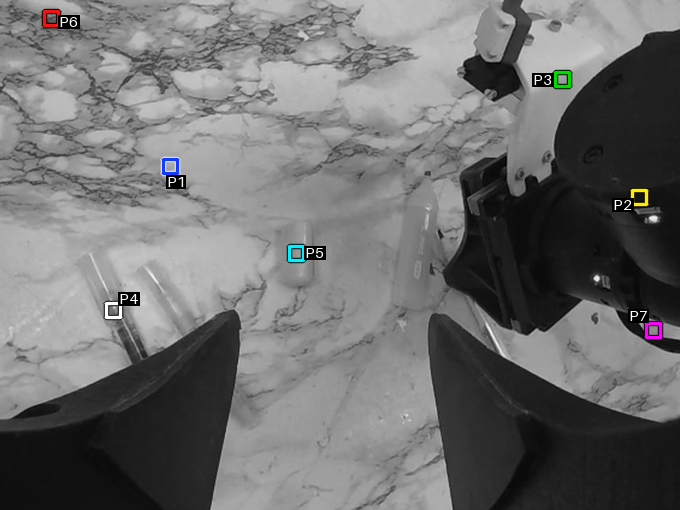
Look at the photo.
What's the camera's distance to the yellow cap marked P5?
30.3 cm

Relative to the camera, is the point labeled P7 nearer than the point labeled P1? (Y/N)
Y

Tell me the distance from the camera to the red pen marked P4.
27.8 cm

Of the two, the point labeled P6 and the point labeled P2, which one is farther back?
the point labeled P6

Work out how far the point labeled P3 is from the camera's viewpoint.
20.2 cm

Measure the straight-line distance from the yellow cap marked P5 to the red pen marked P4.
11.3 cm

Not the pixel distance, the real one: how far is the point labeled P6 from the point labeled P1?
11.9 cm

